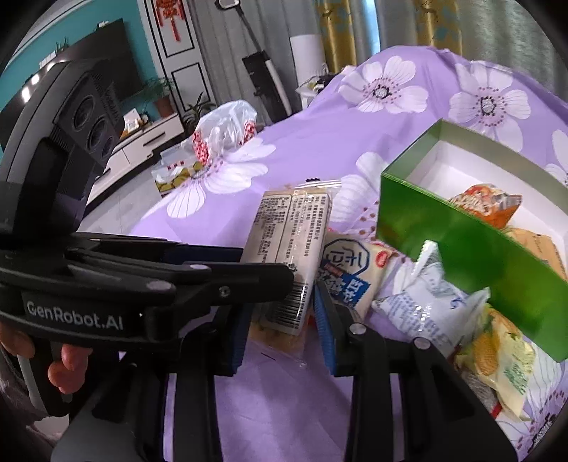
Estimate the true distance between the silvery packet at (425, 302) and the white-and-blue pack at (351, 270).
0.064 meters
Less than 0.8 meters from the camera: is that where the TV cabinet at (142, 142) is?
no
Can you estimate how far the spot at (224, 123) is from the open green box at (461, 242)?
0.727 meters
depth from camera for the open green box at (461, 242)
0.114 meters
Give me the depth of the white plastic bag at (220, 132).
0.638 meters
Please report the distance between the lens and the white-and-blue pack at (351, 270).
0.155 meters
